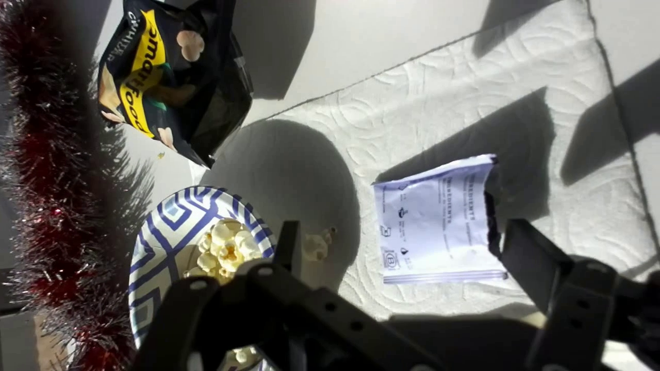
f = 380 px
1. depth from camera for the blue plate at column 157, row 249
294 mm
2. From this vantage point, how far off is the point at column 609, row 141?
179 mm
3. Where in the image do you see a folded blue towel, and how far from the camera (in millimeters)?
no folded blue towel visible
